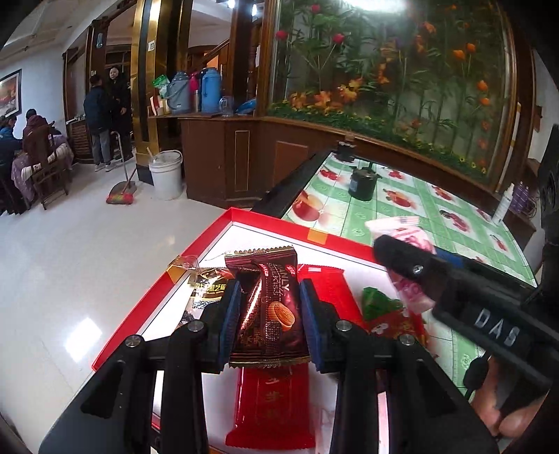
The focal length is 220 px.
Do you see a dark brown cookie packet anywhere? Reply YES or NO. -> YES.
At which pixel can you see a pink packet, and how far away, in cm? If it isn't there, say 'null'. -> column 402, row 231, 12.7 cm
Which is the more faraway one, point column 191, row 130 or point column 161, row 271? Tell me briefly. -> point column 191, row 130
